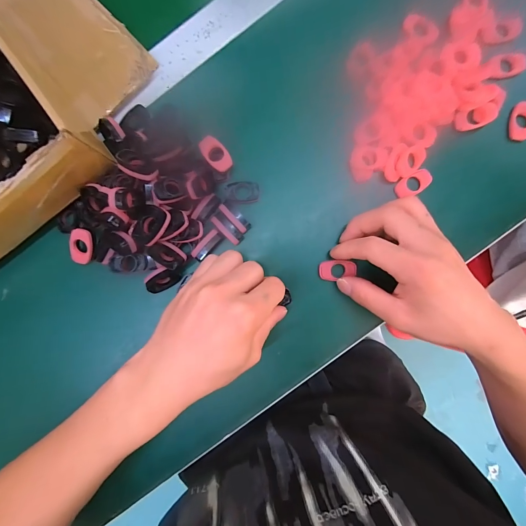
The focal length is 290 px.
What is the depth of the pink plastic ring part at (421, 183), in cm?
26.4
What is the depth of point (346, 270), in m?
0.26
